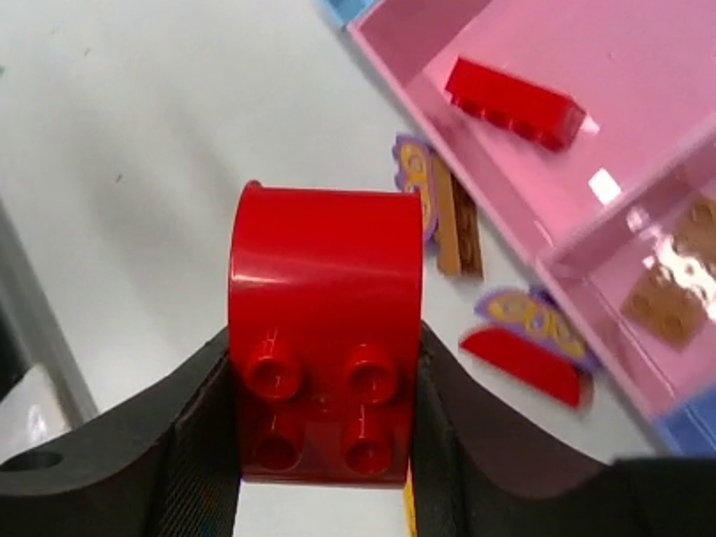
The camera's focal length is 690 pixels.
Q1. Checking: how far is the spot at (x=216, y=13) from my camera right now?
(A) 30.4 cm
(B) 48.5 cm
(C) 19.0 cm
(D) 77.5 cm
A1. (B) 48.5 cm

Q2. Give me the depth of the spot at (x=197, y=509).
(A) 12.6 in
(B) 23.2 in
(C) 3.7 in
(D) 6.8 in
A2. (C) 3.7 in

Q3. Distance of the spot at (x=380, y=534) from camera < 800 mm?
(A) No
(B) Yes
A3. (B) Yes

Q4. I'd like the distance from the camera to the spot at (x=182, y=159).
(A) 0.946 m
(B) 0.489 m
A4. (B) 0.489 m

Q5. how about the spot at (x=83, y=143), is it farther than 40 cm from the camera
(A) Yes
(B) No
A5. (A) Yes

